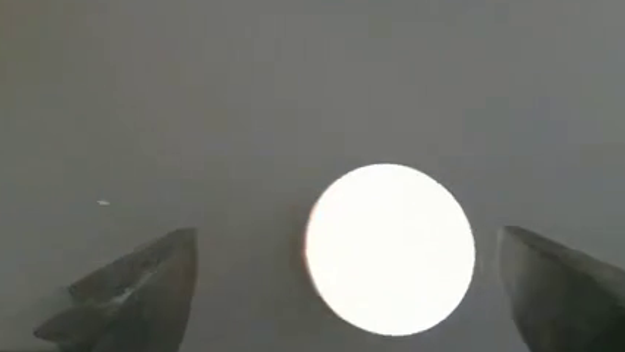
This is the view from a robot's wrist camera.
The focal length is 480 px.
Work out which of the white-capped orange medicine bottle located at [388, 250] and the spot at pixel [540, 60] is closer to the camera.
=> The white-capped orange medicine bottle located at [388, 250] is nearer.
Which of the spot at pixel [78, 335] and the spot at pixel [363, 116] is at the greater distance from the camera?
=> The spot at pixel [363, 116] lies farther out.
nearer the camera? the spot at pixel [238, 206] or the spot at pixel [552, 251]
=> I'd say the spot at pixel [552, 251].
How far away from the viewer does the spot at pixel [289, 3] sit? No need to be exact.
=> The camera is 210 mm from the spot at pixel [289, 3].
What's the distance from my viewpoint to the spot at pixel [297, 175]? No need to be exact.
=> Looks like 199 mm.
